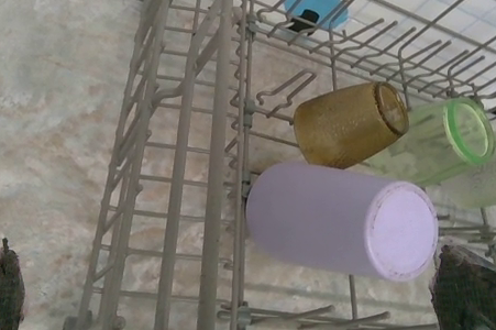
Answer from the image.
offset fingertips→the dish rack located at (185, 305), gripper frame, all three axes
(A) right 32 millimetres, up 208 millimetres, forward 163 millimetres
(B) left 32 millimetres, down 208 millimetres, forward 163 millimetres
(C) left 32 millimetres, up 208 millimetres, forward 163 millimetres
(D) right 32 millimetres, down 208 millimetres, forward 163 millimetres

B

